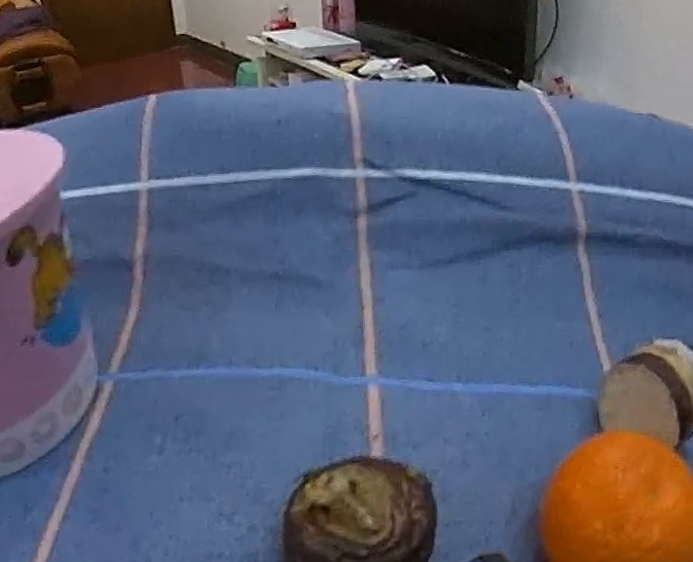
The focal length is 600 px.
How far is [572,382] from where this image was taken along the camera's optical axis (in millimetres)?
199

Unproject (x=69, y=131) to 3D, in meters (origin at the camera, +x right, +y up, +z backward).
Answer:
(-0.127, 0.076, -0.258)

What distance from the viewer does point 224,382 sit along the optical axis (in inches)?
7.50

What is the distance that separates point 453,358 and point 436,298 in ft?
0.088

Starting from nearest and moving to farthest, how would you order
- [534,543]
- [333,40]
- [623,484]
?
1. [623,484]
2. [534,543]
3. [333,40]

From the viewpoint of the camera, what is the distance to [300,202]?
23.7 centimetres

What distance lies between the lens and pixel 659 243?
23.5cm

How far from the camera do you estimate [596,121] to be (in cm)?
25.6

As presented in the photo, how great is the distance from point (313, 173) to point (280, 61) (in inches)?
80.03

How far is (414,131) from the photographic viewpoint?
24.5cm

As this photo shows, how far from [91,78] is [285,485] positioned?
400.5cm

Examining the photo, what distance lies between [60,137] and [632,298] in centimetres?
26.3

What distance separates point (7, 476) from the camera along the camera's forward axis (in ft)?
0.498

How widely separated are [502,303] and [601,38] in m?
1.429

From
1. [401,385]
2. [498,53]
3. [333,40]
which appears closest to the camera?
[401,385]

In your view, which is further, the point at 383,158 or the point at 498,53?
the point at 498,53

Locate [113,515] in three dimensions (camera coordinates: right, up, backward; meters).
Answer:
(-0.062, -0.064, -0.144)

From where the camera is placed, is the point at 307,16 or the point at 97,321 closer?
the point at 97,321

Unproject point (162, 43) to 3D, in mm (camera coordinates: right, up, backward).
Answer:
(-1241, 1793, -3999)

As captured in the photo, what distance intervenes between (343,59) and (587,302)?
1.797 meters

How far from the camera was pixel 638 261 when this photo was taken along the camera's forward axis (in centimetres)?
23.3

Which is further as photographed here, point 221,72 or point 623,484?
point 221,72

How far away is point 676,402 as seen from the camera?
15.7 cm
